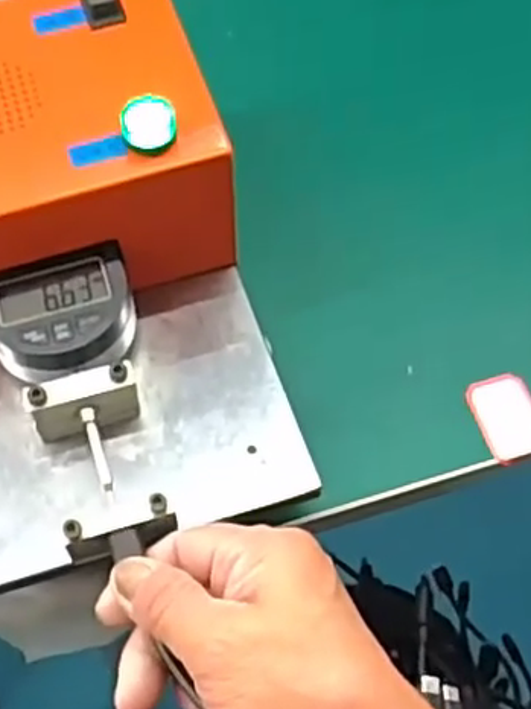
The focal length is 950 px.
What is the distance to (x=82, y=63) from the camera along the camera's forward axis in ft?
1.18

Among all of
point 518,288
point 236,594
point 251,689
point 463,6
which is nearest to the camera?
point 251,689

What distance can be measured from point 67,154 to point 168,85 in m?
0.05

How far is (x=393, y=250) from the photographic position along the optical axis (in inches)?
17.46

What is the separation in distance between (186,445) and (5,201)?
4.25 inches

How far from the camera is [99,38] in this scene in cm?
36.6

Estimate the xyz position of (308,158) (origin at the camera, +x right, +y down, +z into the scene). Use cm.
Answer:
(1.9, -9.0, 45.4)

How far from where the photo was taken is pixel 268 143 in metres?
0.46

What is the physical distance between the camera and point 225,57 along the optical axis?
1.553 feet

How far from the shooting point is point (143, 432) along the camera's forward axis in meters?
0.35

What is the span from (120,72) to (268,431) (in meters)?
0.14

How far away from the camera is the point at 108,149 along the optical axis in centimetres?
33.8

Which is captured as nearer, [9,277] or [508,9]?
[9,277]

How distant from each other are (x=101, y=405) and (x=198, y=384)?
4.2 cm

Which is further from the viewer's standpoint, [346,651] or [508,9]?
[508,9]

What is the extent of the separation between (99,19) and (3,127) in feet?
0.20

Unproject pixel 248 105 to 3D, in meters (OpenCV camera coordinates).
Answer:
(-0.008, -0.117, 0.462)

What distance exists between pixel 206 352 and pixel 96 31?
128 millimetres

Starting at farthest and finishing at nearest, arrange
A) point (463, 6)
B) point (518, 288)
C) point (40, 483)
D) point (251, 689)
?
point (463, 6)
point (518, 288)
point (40, 483)
point (251, 689)

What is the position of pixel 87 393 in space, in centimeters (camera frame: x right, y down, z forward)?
(-6.4, 1.4, 33.7)

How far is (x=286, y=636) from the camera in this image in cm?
26.6

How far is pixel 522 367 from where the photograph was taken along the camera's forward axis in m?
0.41

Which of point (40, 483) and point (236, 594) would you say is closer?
point (236, 594)
